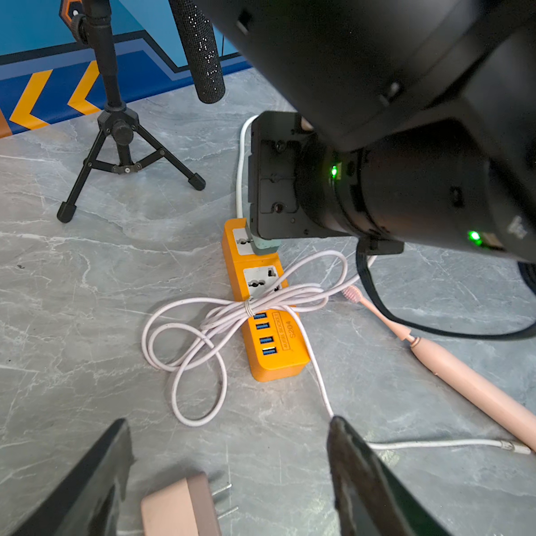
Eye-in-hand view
- Side offset from my fingertips to the orange power strip?
- Right by 0.040 m.
- if the hand moves 0.17 m straight ahead, does it still fall short of the orange power strip
Write 1 for yes and 0 for no.
- 0
